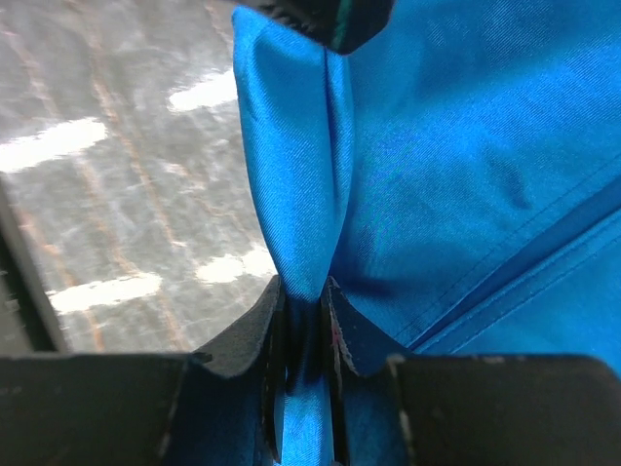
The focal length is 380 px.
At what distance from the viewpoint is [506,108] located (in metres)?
0.126

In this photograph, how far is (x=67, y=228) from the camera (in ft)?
0.563

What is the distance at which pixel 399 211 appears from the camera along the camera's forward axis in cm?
13.9

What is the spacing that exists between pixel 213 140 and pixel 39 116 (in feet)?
0.262

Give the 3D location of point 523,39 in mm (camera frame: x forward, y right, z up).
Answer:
(120, 68, 61)

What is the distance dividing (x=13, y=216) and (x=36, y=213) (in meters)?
0.014

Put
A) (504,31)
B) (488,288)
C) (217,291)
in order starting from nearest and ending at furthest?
(504,31) < (488,288) < (217,291)

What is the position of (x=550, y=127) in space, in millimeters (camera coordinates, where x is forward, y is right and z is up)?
(126, 80, 35)

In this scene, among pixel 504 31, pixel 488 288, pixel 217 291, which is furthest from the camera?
pixel 217 291

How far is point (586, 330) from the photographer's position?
14.2 centimetres

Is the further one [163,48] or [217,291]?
[217,291]

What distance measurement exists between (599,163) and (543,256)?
3.6cm

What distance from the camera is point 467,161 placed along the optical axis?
13.2 cm

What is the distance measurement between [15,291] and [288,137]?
0.166 m

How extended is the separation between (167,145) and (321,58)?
0.070 meters

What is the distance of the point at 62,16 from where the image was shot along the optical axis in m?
0.147

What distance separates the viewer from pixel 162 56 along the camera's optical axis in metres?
0.144

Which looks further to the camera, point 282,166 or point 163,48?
point 163,48

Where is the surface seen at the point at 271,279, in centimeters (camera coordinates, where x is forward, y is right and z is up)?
(15.8, -1.6, -1.9)

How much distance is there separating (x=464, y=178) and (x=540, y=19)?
0.172 ft

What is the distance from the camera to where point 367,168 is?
136 millimetres

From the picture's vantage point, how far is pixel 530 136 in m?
0.127
